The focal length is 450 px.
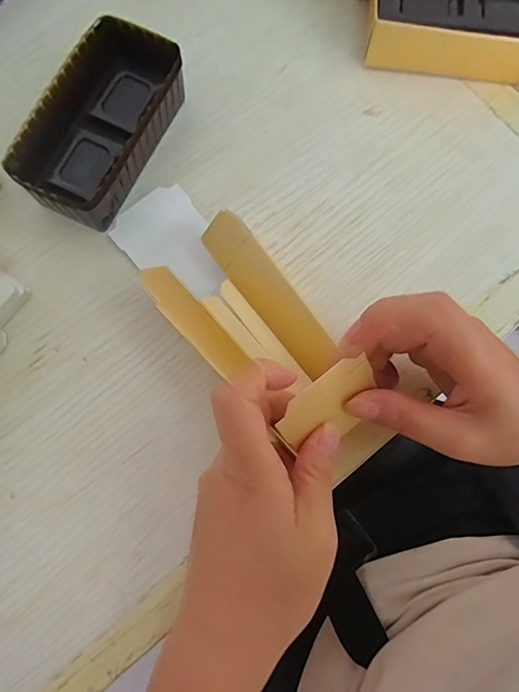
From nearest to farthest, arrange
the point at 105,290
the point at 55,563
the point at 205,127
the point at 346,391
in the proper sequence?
the point at 346,391 < the point at 55,563 < the point at 105,290 < the point at 205,127

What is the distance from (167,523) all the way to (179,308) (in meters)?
0.117

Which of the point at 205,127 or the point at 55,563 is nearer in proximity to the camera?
the point at 55,563

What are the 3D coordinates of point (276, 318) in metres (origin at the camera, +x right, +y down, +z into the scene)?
(0.009, -0.015, 0.252)

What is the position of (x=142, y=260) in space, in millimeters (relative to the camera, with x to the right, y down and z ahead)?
(-70, -50, 272)

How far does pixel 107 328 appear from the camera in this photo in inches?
10.39

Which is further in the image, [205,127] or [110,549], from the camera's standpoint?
[205,127]

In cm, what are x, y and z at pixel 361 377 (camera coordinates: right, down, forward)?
(4.8, 1.5, 20.8)

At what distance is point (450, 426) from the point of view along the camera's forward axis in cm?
19.5

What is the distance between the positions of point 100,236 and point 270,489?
0.624 feet

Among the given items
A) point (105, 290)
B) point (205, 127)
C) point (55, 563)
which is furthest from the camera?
point (205, 127)

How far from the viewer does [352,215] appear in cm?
28.2

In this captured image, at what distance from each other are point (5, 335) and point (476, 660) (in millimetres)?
332

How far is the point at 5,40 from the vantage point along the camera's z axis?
0.322 meters

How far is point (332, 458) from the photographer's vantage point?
0.659 feet

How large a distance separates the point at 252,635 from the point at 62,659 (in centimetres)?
11.9

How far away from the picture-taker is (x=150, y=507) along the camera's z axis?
0.786 feet

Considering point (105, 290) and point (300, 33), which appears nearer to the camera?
point (105, 290)

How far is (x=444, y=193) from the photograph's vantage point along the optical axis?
0.938 ft

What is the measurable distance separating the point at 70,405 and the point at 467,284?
0.797ft

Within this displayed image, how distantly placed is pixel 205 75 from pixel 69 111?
0.092 m

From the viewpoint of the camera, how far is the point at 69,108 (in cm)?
27.2

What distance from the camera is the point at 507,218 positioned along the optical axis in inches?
11.14
